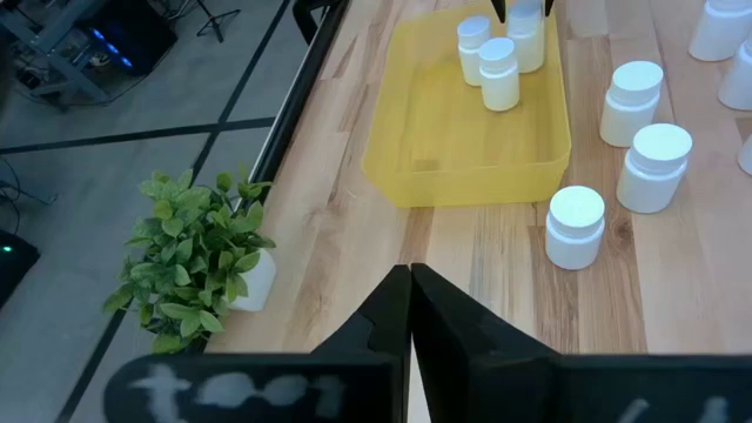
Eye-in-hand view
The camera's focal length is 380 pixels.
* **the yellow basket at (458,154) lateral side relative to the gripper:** right
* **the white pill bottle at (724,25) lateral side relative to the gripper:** right
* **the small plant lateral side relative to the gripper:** left
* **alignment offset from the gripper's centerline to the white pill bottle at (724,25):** right: 305 mm and up: 101 mm
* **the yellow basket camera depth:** 423 mm
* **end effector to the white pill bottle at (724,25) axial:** 288 mm
